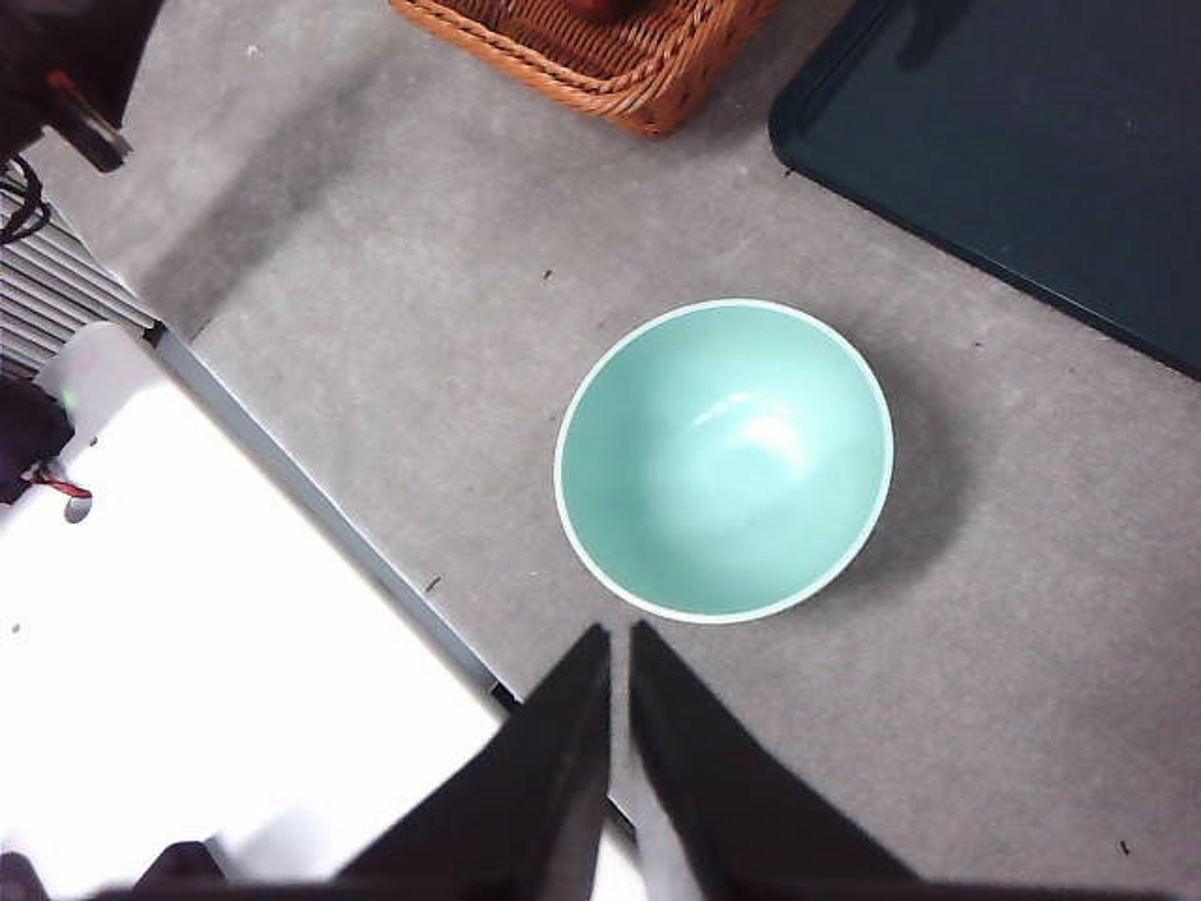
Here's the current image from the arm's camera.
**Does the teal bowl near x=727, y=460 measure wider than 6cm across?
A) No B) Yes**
B

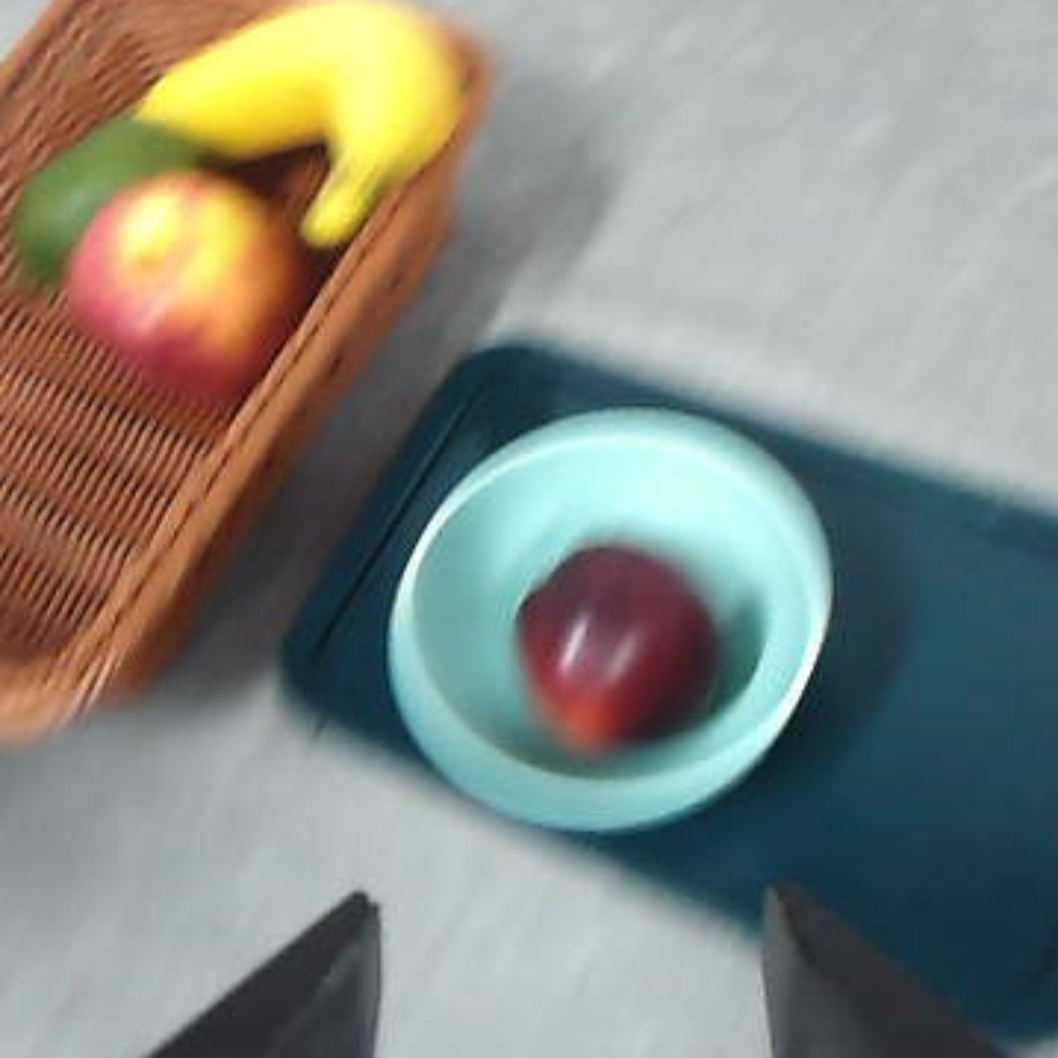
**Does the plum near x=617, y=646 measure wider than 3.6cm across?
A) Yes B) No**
A

